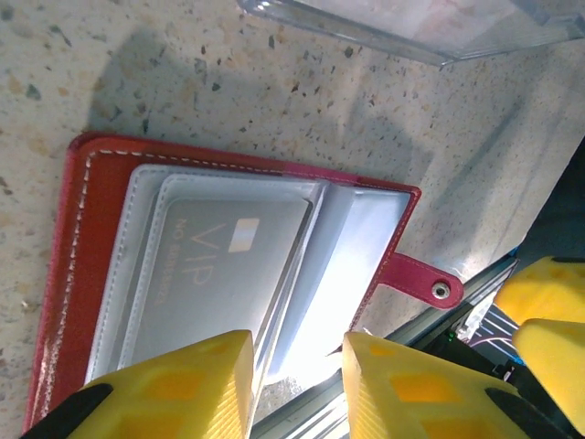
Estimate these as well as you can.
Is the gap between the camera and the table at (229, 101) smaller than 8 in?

Yes.

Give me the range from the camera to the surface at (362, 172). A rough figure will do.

~6 in.

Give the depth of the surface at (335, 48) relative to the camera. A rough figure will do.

~4 in.

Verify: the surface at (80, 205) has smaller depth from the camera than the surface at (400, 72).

Yes.

